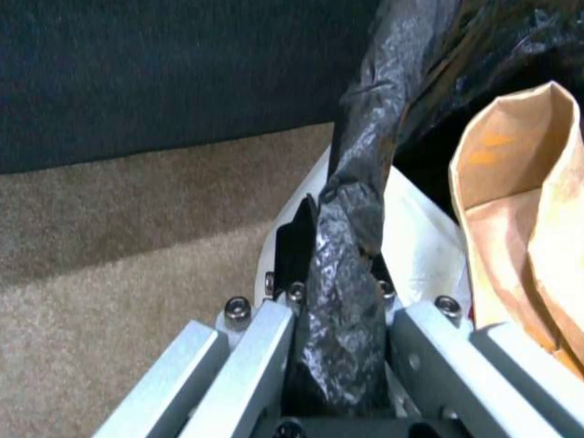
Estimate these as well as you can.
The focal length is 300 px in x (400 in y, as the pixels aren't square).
Question: How much is the distance from the surface at column 244, row 104 to the surface at column 192, row 249?
Answer: 22.1cm

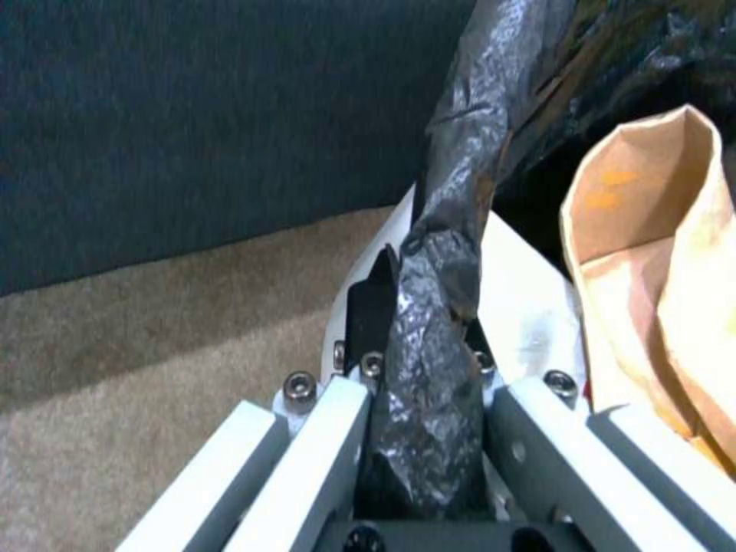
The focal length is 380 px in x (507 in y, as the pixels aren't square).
Question: How much is the distance from the surface at column 187, row 107 to the surface at column 176, row 287?
Answer: 28.7cm

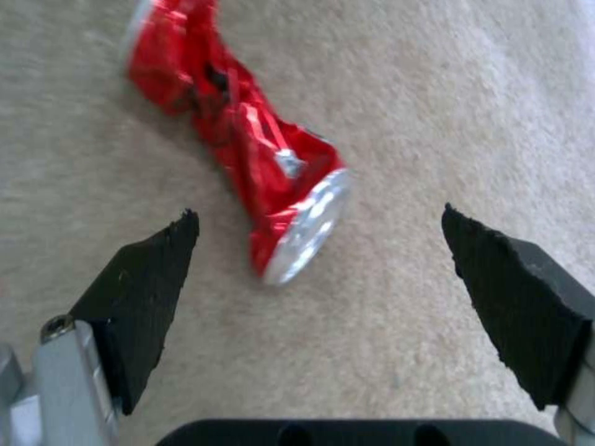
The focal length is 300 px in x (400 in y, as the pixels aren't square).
Question: How much is the distance from the surface at column 450, row 275 to the surface at column 437, row 402?
Answer: 7.3cm

